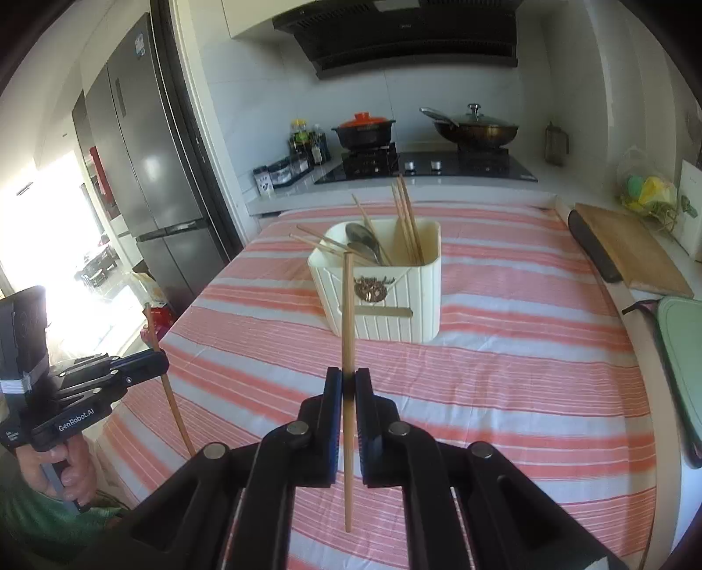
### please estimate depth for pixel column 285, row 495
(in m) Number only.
0.051

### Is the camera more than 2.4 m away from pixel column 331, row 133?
no

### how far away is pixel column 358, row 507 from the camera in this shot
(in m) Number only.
0.213

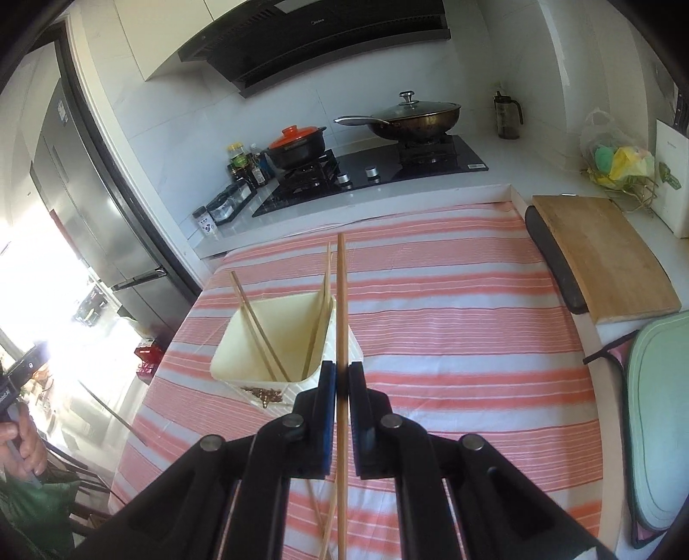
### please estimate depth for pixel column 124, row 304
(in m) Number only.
1.316

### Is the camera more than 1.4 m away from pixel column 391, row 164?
no

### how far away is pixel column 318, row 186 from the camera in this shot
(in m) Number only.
0.822

